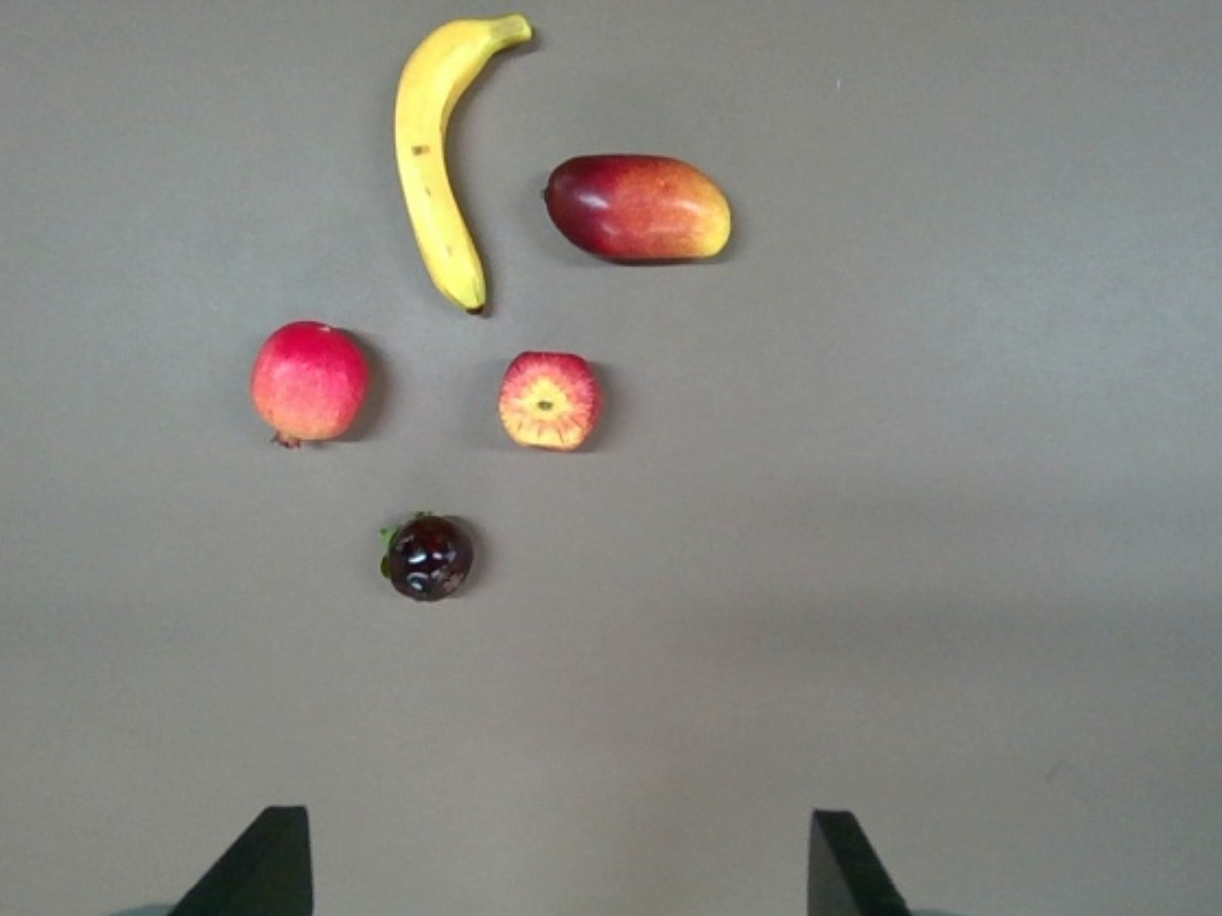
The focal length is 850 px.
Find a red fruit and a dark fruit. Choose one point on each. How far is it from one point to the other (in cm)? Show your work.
Red fruit: at (311, 370), depth ≈ 54.4 cm
Dark fruit: at (427, 558), depth ≈ 58.1 cm
Offset in the image plane ≈ 13.9 cm
Depth offset = 58.1 - 54.4 = 3.7 cm
Straight-line distance = √(offset in the image plane² + depth offset²) = √(13.9² + 3.7²) = 14.4 cm
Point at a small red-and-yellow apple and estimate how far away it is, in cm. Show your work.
Location: (549, 394)
Edge pixels: (499, 401), (600, 401)
Size in pixels = 600 - 499 = 101 px
True size ≈ 6.5 cm
Distance = focal length × true size / size in pixels = 850 × 6.5 / 101 = 54.7 cm
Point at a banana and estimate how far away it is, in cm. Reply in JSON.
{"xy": [447, 60], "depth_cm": 54.1}
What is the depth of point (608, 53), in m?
0.568
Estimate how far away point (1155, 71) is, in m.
0.564
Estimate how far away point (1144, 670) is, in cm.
63.6
